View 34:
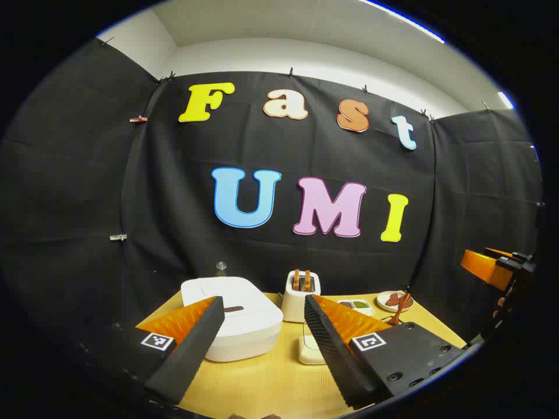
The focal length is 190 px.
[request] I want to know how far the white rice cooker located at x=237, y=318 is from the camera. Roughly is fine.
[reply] 33cm.
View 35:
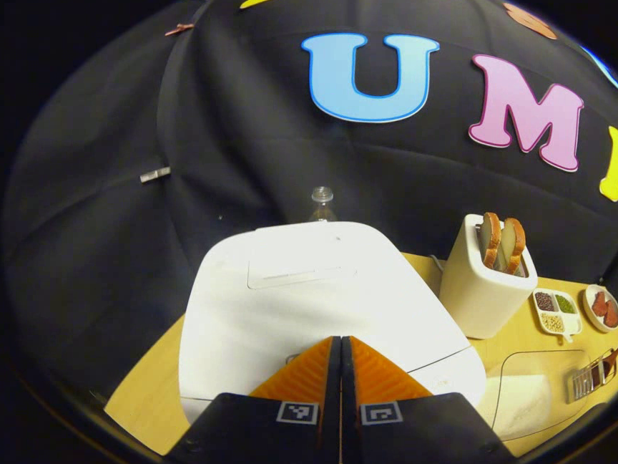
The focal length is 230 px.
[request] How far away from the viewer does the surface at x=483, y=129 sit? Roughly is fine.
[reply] Depth: 35cm.
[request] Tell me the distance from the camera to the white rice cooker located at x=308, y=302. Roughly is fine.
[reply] It's roughly 19cm from the lens.
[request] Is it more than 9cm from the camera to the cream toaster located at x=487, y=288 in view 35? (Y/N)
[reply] Y.
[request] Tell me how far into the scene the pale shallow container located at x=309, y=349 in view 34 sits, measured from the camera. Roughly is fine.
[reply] Somewhere near 37cm.
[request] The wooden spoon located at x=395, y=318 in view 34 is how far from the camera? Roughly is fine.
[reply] About 41cm from the camera.
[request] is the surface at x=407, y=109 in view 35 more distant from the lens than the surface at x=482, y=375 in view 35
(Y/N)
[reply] Y.
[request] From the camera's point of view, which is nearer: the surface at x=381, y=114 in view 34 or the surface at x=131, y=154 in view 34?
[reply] The surface at x=131, y=154 in view 34 is the nearer one.
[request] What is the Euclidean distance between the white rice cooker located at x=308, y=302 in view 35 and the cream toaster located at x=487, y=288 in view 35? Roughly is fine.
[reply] Looks like 24cm.
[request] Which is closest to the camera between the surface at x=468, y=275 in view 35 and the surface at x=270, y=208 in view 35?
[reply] It looks like the surface at x=468, y=275 in view 35 is nearer.
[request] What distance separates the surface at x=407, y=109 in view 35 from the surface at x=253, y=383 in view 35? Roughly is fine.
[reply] Roughly 57cm.
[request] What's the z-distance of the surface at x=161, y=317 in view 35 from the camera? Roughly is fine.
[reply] The camera is 67cm from the surface at x=161, y=317 in view 35.
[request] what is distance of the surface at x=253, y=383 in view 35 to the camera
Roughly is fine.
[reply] Somewhere near 12cm.
